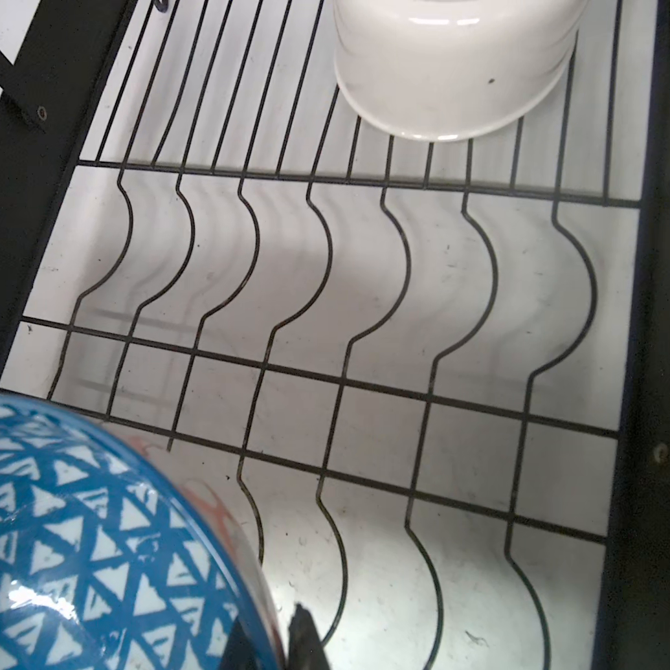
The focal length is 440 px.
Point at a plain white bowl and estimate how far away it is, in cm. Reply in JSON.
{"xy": [446, 68], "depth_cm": 17.0}
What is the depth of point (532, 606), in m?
0.169
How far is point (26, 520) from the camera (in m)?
0.120
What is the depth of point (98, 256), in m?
0.251
